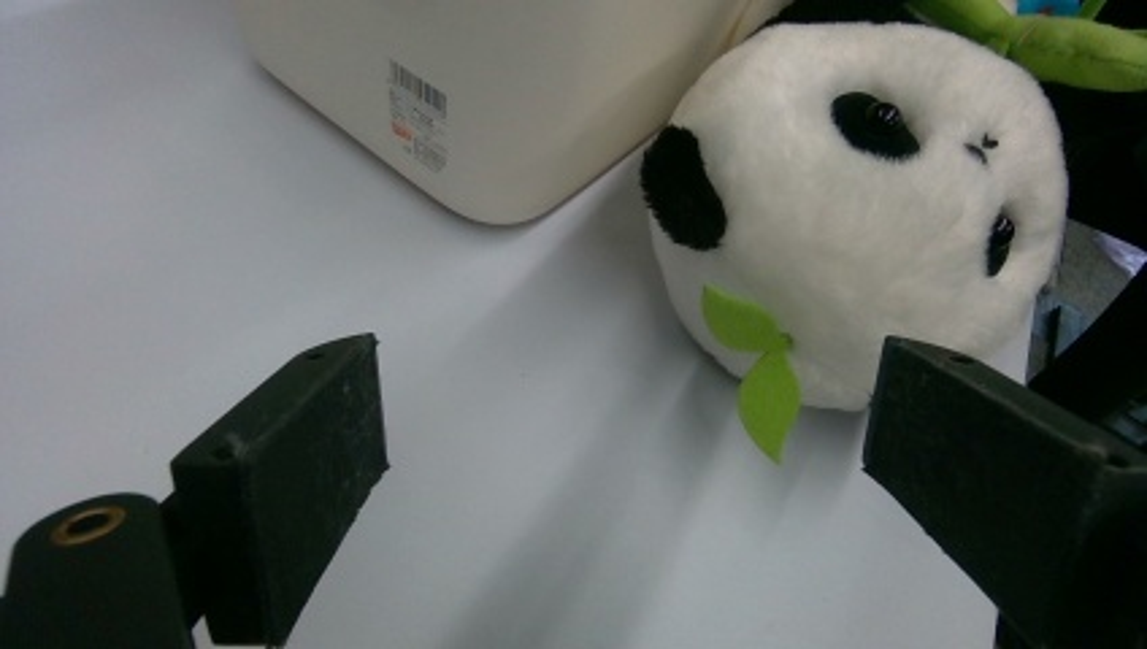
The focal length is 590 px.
(1) camera frame is x right, y down, z forward. where is the small bright green felt sprig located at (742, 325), in mm?
Solution: (51, 1, 173)
(2) In the camera's frame, with x right, y down, z forward, what is the (x, y, z) position of the black ear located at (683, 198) in mm?
Solution: (33, -37, 172)
